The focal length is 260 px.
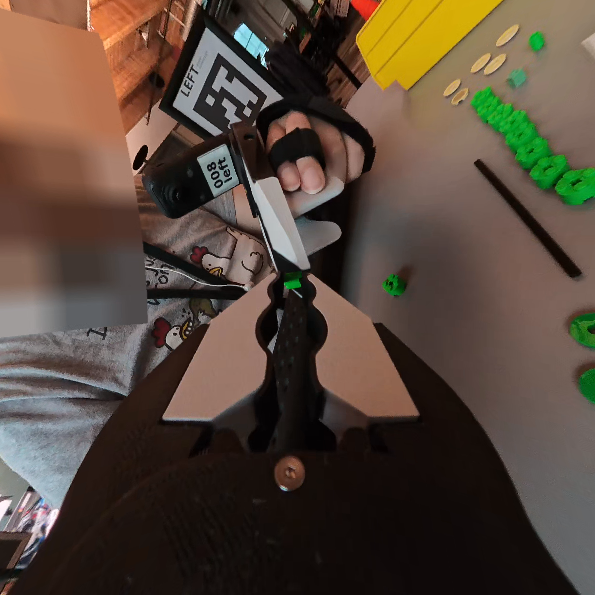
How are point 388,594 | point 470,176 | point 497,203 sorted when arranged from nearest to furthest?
point 388,594 → point 497,203 → point 470,176

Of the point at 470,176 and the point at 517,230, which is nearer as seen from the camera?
the point at 517,230

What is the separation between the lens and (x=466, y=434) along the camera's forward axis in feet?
0.201

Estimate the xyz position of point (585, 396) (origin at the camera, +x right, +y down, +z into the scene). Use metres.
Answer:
(0.119, 0.040, 0.108)

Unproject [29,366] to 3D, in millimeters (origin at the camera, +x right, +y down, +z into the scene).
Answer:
(-269, 68, 254)

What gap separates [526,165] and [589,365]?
13.1 centimetres

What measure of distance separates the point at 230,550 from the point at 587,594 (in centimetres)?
13.5

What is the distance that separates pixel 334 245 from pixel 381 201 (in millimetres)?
74

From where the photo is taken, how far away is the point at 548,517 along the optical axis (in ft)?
0.342

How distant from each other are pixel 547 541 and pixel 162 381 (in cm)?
15.5

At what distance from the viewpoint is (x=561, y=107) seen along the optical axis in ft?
0.569

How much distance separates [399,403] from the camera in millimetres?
68

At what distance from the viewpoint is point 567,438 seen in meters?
0.109

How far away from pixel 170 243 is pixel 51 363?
19.4 cm

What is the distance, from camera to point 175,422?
6.3 centimetres

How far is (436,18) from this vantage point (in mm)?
296

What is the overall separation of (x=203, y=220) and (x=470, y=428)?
16.32 inches

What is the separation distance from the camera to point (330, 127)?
0.200 metres

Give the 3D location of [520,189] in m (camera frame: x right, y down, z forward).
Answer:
(0.149, -0.073, 0.173)

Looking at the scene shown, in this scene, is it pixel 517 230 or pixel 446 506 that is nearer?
pixel 446 506

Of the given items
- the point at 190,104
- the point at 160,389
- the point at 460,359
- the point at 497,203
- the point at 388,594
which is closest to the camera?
the point at 388,594

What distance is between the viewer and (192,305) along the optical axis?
0.346 metres

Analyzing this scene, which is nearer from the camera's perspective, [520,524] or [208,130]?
[520,524]
